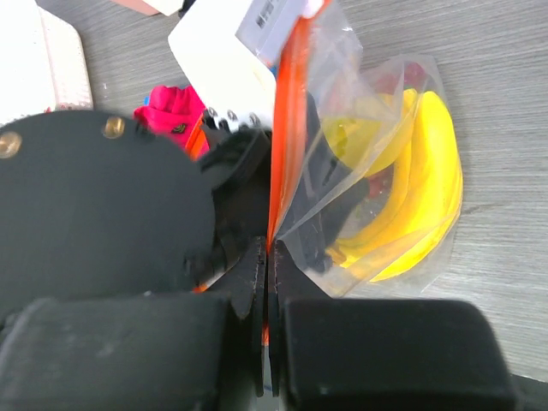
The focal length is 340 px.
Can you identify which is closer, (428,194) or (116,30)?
(428,194)

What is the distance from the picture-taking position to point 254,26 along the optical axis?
0.129 meters

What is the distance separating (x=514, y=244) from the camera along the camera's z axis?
0.295 m

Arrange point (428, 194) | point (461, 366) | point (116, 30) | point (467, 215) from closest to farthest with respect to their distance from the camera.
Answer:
point (461, 366) < point (428, 194) < point (467, 215) < point (116, 30)

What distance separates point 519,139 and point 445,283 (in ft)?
0.481

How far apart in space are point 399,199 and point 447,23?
17.2cm

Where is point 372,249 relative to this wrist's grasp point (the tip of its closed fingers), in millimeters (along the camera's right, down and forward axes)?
(89, 22, 149)

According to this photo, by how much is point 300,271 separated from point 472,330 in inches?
2.71

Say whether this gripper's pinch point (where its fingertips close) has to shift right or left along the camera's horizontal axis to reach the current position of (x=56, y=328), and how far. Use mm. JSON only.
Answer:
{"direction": "left", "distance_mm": 19}

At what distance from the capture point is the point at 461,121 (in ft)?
1.015

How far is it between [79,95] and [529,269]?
0.658 m

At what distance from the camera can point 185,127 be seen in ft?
1.429

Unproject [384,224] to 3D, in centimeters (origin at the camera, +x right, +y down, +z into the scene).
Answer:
(9.8, 1.8, 30.2)

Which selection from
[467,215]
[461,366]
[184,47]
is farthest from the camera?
[467,215]

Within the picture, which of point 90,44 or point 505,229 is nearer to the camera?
point 505,229

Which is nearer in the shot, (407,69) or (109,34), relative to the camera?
(407,69)

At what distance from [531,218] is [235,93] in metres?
0.282

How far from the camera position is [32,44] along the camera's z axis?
0.590 m

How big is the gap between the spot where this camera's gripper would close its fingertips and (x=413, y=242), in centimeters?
18.6

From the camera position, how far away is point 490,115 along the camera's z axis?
11.71 inches

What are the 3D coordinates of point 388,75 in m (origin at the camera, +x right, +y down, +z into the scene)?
(0.112, -0.128, 0.330)

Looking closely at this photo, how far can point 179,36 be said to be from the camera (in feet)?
0.474

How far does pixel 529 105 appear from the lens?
282mm

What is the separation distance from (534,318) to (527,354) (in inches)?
1.35

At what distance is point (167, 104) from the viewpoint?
43.2cm

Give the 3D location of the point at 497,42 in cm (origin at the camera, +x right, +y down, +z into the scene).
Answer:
(19.5, -14.3, 29.1)

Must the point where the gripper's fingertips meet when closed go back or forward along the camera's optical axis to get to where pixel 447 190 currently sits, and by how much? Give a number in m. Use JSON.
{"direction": "forward", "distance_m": 0.137}
